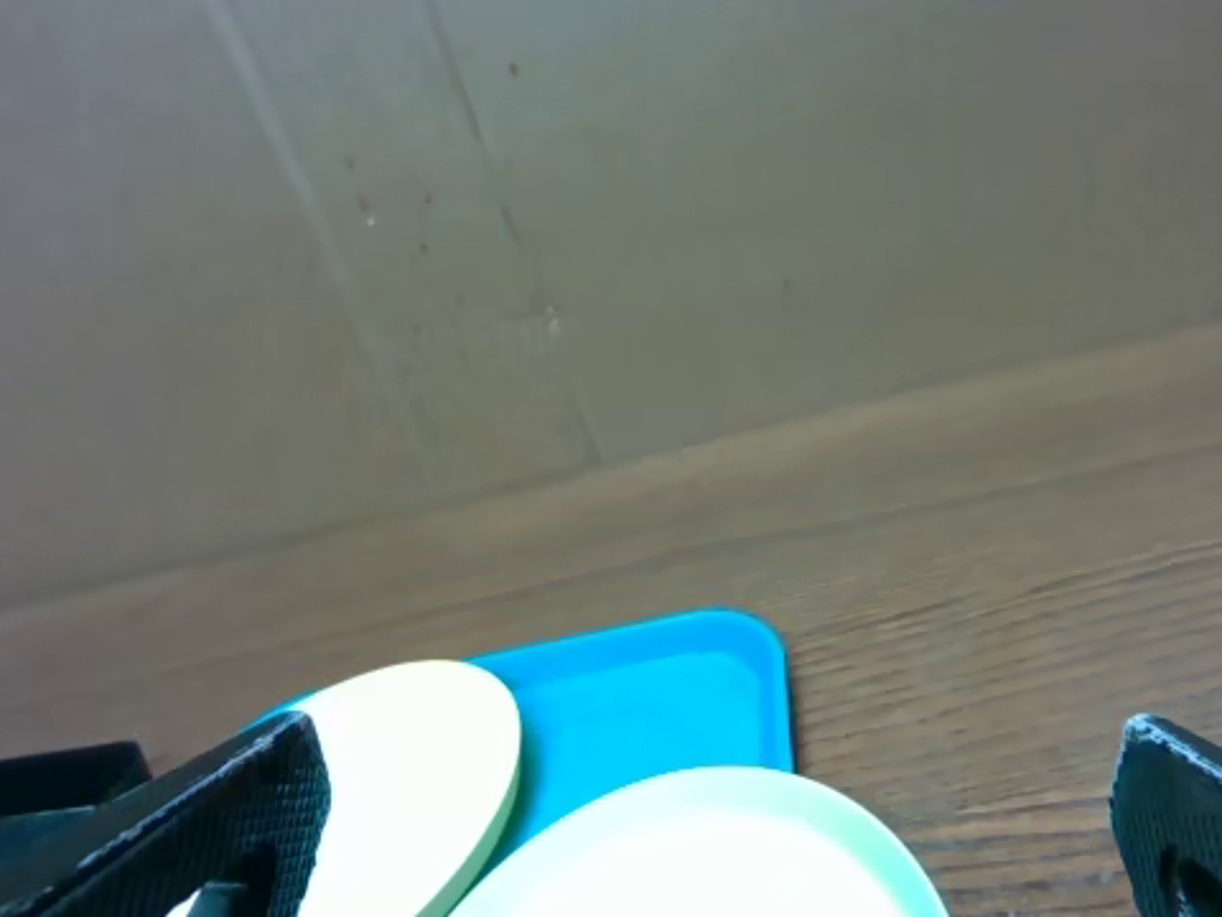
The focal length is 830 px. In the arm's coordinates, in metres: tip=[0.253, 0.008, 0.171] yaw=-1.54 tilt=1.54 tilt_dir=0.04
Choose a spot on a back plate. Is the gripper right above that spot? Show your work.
Back plate: at (406, 767)
Going straight down, the gripper lands: below the image
Error right in the image ≈ -0.207 m
Error up in the image ≈ 0.212 m
Image right, in the arm's axes = (cos(yaw), sin(yaw)) = (cos(-1.54), sin(-1.54)) = (0.031, -1.000)
Image up, in the arm's axes = (-sin(yaw), cos(yaw)) = (1.000, 0.031)
Move = error right × image right + error up × image up = -0.207 × (0.031, -1.000) + 0.212 × (1.000, 0.031) = (0.206, 0.214) m
Goal = tip + move = (0.253, 0.008) + (0.206, 0.214) = (0.459, 0.222) m
Length of the move = √(0.206² + 0.214²) = 0.297 m
Lined up (within 0.02 m)? 0.297 ≥ 0.02, so no
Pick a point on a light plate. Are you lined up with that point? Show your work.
Light plate: at (724, 862)
Going straight down, the gripper lands: below the image
Error right in the image ≈ -0.046 m
Error up in the image ≈ 0.121 m
Image right, in the arm's axes = (cos(yaw), sin(yaw)) = (cos(-1.54), sin(-1.54)) = (0.031, -1.000)
Image up, in the arm's axes = (-sin(yaw), cos(yaw)) = (1.000, 0.031)
Move = error right × image right + error up × image up = -0.046 × (0.031, -1.000) + 0.121 × (1.000, 0.031) = (0.120, 0.050) m
Goal = tip + move = (0.253, 0.008) + (0.120, 0.050) = (0.373, 0.058) m
Length of the move = √(0.120² + 0.050²) = 0.130 m
Lined up (within 0.02 m)? 0.130 ≥ 0.02, so no
